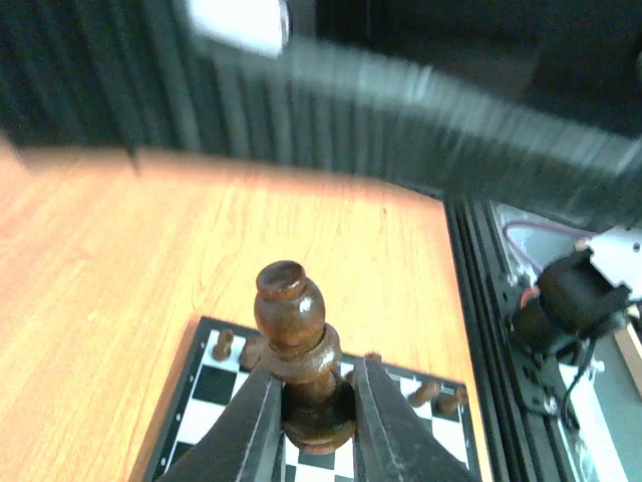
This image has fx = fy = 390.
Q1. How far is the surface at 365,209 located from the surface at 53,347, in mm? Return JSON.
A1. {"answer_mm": 412}

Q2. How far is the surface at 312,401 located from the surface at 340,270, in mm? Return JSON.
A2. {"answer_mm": 406}

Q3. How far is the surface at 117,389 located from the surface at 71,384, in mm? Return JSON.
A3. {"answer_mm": 35}

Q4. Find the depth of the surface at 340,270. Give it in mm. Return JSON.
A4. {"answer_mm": 484}

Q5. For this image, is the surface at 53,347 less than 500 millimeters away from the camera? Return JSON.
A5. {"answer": true}

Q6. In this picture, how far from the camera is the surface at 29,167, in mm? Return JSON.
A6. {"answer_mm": 433}

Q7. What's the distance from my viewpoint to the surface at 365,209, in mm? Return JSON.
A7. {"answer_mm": 580}

